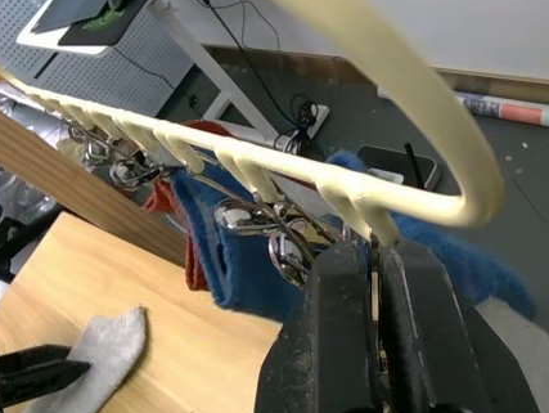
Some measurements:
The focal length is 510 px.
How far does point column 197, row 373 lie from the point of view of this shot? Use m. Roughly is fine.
0.42 metres

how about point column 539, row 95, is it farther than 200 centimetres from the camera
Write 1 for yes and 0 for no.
0

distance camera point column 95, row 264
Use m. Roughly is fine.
0.58 metres

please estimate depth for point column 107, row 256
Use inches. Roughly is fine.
23 inches

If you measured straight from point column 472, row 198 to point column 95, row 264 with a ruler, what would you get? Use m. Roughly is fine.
0.56 metres

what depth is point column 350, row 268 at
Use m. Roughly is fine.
0.08 metres

